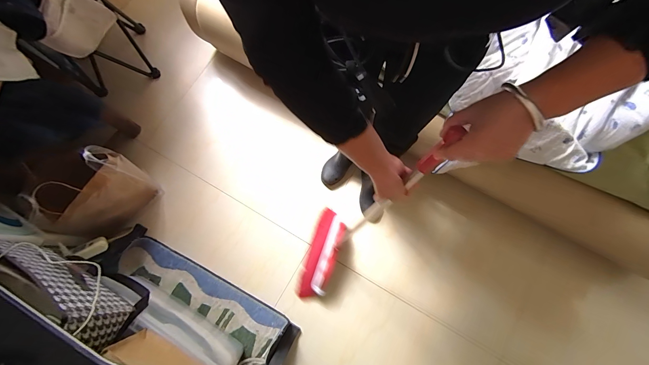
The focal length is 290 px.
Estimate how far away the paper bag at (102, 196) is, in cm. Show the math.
Edges: (30, 192), (159, 192)
True size ≈ 43.4 cm
Apparent size = 159 − 30 = 129 px
Depth = focal length × true size ÷ apparent size = 290 × 43.4 ÷ 129 = 97.6 cm
